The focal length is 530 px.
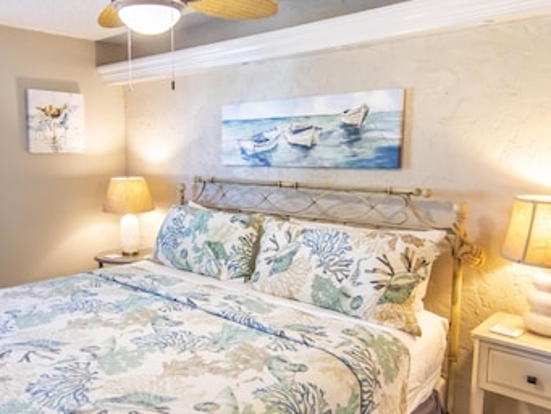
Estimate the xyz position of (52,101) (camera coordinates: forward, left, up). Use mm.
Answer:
(3640, 1594, 758)

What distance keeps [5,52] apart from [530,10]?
2.96 metres

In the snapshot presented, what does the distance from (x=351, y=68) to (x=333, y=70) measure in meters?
0.10

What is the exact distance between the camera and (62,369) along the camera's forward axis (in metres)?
1.60

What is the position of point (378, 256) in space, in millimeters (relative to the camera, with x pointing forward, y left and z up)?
(2382, -434, -220)

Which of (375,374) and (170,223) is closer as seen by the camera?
(375,374)

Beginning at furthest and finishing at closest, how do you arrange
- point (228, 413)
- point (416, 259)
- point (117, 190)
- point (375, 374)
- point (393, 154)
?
1. point (117, 190)
2. point (393, 154)
3. point (416, 259)
4. point (375, 374)
5. point (228, 413)

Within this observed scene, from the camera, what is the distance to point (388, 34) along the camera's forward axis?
2.75 m

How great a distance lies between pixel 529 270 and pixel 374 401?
1082 millimetres

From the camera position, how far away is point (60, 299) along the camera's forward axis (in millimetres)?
2345

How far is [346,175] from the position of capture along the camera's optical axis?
9.86 ft

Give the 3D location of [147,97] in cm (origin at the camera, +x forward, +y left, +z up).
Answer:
(400, 98, 83)

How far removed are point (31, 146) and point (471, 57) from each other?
2.73 metres

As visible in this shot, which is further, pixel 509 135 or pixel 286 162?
pixel 286 162

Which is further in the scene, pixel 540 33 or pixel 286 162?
pixel 286 162

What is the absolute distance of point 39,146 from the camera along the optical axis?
358cm

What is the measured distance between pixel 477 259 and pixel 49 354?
1.94 metres

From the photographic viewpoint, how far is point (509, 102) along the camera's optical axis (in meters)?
2.54

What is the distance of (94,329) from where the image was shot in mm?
1994

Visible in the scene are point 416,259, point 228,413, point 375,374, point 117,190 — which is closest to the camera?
point 228,413

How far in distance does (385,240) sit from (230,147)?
1402 mm

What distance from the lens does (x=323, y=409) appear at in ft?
5.41

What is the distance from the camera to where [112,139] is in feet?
13.5
